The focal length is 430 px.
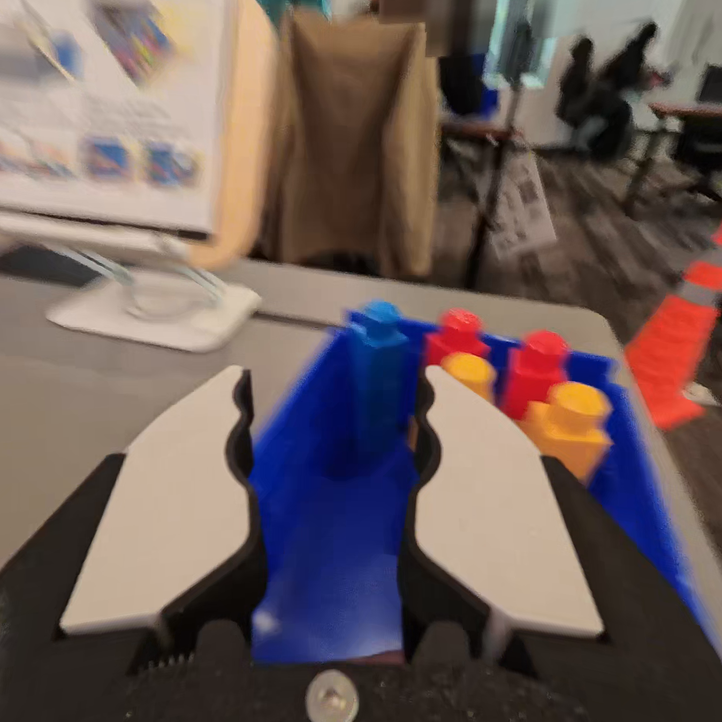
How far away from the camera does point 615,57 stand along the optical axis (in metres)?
4.90

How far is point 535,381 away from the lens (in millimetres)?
290

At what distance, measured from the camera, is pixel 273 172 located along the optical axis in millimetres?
1540

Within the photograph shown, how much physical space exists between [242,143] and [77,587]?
1.380 ft

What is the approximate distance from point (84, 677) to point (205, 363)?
45.0 cm

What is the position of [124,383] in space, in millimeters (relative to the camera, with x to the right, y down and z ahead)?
(-249, 25, 434)

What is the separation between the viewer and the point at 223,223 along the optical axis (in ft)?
1.35

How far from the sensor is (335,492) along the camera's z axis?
337 mm

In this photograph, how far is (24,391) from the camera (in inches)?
16.22

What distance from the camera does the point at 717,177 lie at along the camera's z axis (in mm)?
4833

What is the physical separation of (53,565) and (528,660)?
0.07 metres

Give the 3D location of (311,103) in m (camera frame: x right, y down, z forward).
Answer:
(-0.170, -0.809, 1.455)

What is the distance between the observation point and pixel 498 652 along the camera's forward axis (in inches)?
2.42

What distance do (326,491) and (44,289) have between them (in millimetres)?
534

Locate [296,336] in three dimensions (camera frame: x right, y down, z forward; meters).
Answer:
(-0.084, -0.027, 0.535)

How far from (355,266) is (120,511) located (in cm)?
202.5

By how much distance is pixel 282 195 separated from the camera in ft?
5.12
